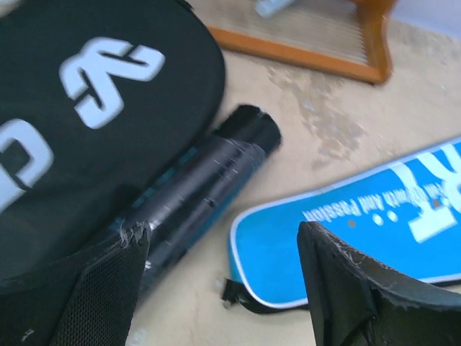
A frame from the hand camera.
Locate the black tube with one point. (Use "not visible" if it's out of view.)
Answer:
column 204, row 181
